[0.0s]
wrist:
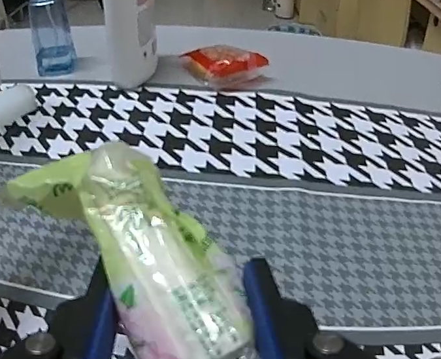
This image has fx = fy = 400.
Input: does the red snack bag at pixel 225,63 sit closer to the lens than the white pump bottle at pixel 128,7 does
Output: No.
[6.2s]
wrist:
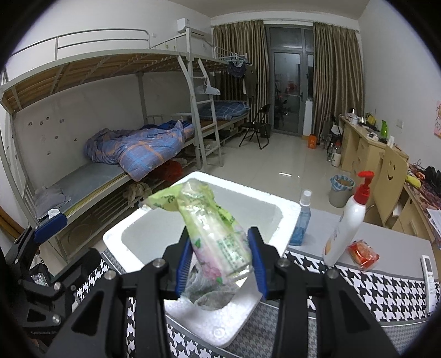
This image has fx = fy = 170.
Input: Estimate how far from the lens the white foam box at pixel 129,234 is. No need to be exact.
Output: About 0.17 m.
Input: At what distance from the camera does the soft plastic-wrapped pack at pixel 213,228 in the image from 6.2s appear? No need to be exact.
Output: About 0.10 m.
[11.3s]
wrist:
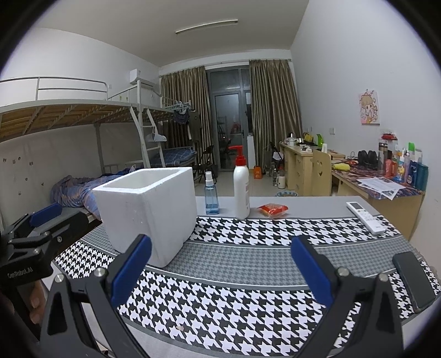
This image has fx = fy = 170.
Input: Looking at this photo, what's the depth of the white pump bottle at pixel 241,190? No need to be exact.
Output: About 0.44 m.
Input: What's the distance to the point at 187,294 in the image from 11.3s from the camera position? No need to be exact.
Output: About 0.23 m.
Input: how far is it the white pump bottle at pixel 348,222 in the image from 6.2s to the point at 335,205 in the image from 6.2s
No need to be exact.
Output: About 1.61 m.
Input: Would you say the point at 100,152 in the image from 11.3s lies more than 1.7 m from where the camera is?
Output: Yes.
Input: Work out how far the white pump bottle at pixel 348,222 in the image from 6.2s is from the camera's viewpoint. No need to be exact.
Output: About 0.21 m.
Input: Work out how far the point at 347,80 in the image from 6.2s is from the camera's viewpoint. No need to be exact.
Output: About 2.12 m.
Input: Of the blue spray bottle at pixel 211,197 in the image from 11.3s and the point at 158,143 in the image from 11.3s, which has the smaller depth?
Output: The blue spray bottle at pixel 211,197 in the image from 11.3s.
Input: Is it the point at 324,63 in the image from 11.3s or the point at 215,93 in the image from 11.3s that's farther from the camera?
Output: The point at 215,93 in the image from 11.3s.
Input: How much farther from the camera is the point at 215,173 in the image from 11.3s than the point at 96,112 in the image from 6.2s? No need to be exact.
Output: 2.20 m.
